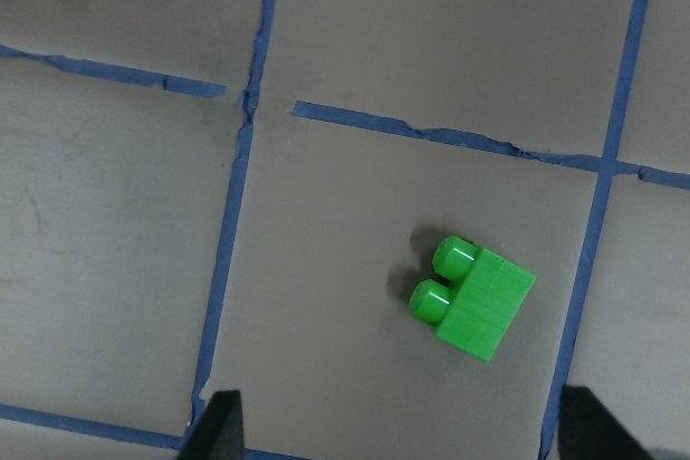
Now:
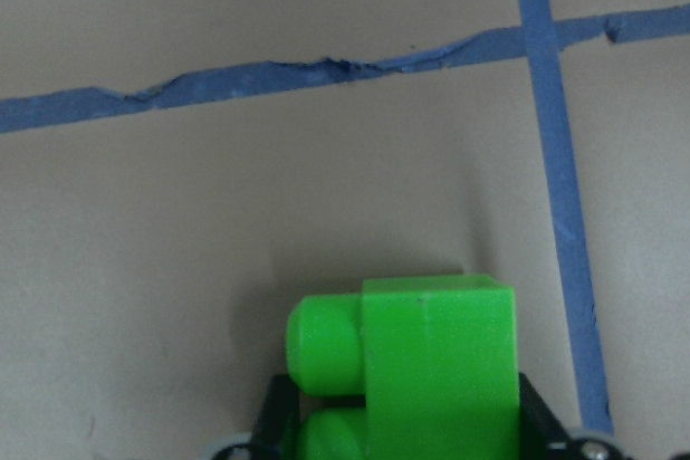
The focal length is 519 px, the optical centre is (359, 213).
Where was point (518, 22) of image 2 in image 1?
[600, 155]
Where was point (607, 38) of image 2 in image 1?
[638, 176]
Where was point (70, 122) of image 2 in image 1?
[387, 132]
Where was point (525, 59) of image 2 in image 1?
[596, 173]
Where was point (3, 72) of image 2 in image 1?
[366, 100]
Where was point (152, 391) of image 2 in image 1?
[379, 261]
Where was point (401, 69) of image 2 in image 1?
[540, 159]
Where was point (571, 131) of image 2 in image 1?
[605, 213]
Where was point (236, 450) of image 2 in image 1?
on the gripper
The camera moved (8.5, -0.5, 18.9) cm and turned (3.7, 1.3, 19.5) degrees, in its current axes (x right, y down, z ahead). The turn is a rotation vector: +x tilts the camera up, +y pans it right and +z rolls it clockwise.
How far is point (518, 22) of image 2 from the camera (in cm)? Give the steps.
Match in image 1: (600, 155)
Lens distortion: small
With the camera's turn undone = (600, 155) rotated by (-3.7, -1.3, -19.5) degrees = (557, 115)
Parallax in y = 115 - 22 = 93 px
Pixels from centre = 115 - 213 = -98 px
Depth = (focal length * move down - pixels from centre * move ahead) / parallax = (519 * (-0.5) - (-98) * 18.9) / 93 = (-259.5 - (-1852.2)) / 93 = 1592.7 / 93 = 17.1 cm
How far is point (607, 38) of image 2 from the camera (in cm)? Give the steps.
Match in image 1: (638, 176)
Lens distortion: small
With the camera's turn undone = (638, 176) rotated by (-3.7, -1.3, -19.5) degrees = (599, 122)
Parallax in y = 122 - 38 = 84 px
Pixels from centre = 122 - 213 = -91 px
Depth = (focal length * move down - pixels from centre * move ahead) / parallax = (519 * (-0.5) - (-91) * 18.9) / 84 = (-259.5 - (-1719.9)) / 84 = 1460.4 / 84 = 17.4 cm
